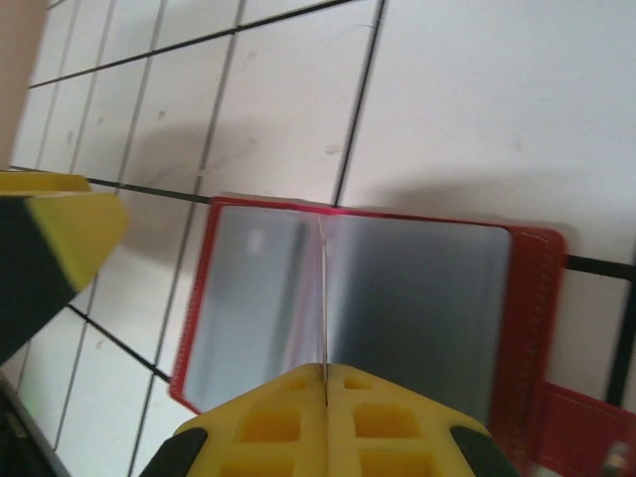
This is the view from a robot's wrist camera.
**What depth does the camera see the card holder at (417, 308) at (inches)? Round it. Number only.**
5

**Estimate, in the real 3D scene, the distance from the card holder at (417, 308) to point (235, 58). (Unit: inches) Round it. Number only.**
7

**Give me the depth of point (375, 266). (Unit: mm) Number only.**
142

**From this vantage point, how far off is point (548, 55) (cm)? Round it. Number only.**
12

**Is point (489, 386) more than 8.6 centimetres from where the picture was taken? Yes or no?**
yes

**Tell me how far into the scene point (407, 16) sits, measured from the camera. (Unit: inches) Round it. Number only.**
6

